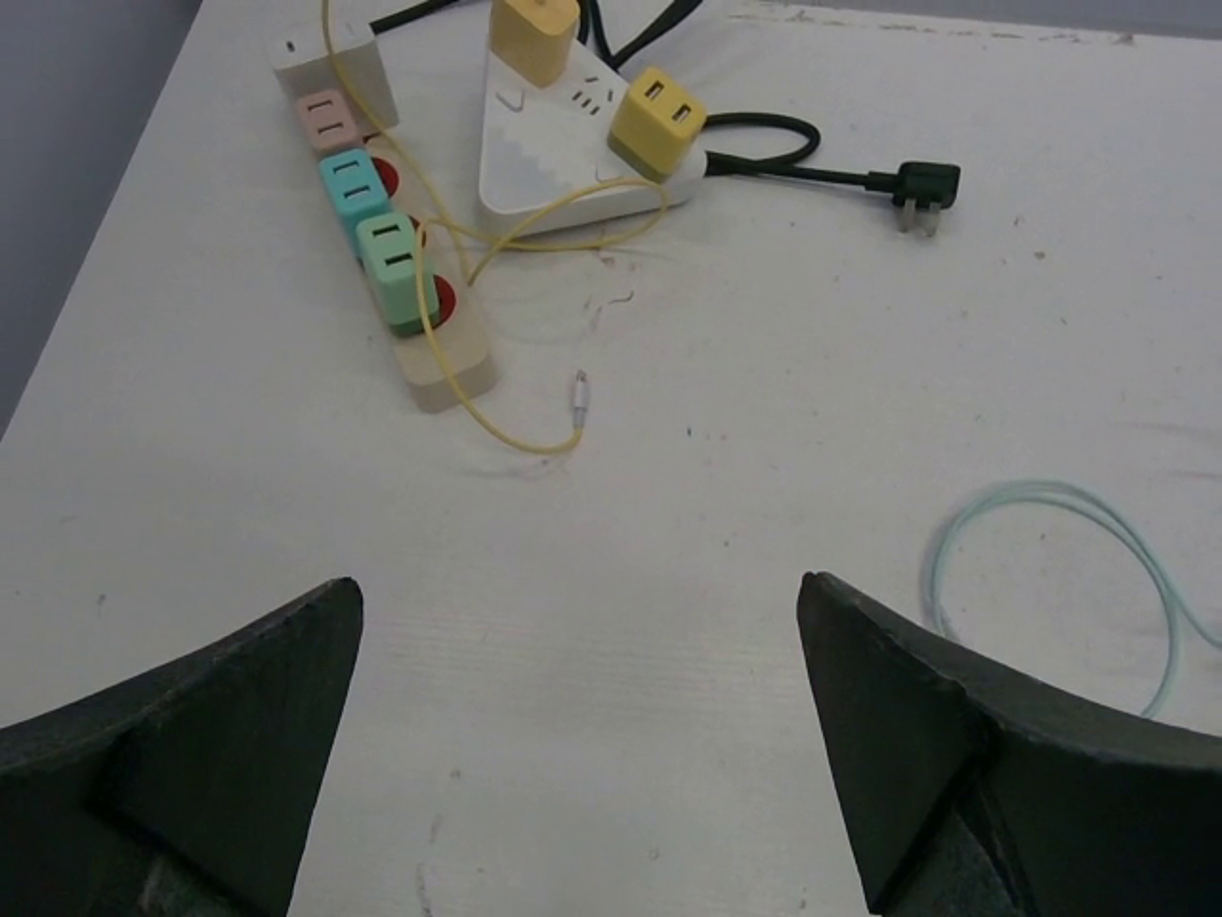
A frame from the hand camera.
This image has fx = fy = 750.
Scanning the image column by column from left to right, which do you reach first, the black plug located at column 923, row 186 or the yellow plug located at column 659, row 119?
The yellow plug.

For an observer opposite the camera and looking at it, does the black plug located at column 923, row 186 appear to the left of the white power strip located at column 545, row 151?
Yes.

